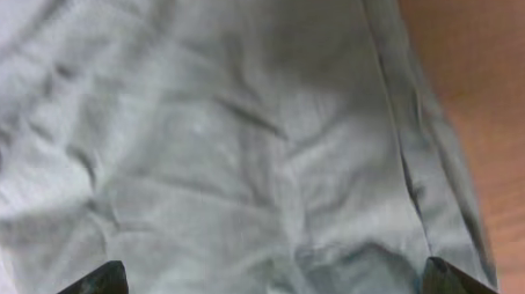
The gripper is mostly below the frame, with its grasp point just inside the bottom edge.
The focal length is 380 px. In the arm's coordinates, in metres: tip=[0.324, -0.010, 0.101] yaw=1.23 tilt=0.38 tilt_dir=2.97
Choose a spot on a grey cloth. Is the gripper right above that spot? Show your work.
Grey cloth: at (175, 120)
Going straight down, the gripper lands at: (285, 205)
Error right in the image ≈ -0.061 m
Error up in the image ≈ 0.045 m
Image right, in the arm's axes = (cos(yaw), sin(yaw)) = (cos(1.23), sin(1.23)) = (0.334, 0.942)
Image up, in the arm's axes = (-sin(yaw), cos(yaw)) = (-0.942, 0.334)
Move = error right · image right + error up · image up = -0.061 · (0.334, 0.942) + 0.045 · (-0.942, 0.334) = (-0.063, -0.042) m
Target = tip + move = (0.324, -0.010) + (-0.063, -0.042) = (0.261, -0.052) m
Distance to move = √((-0.063)² + (-0.042)²) = 0.076 m
Lined up (within 0.02 m)? 0.076 ≥ 0.02, so no
